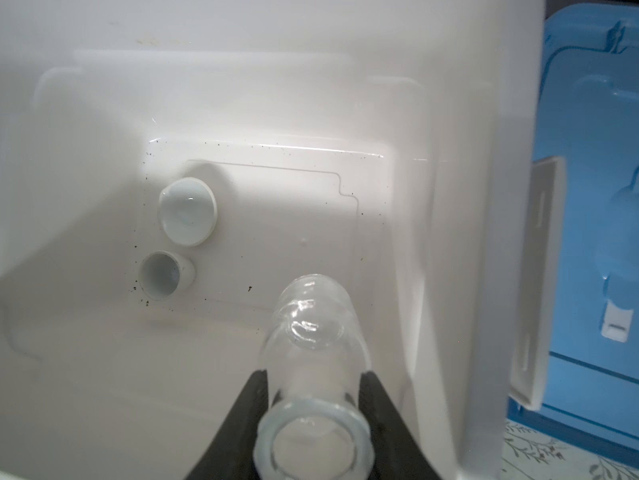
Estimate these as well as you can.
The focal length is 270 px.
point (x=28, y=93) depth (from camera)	208 millimetres
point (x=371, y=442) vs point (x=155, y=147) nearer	point (x=371, y=442)
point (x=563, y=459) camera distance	240 millimetres
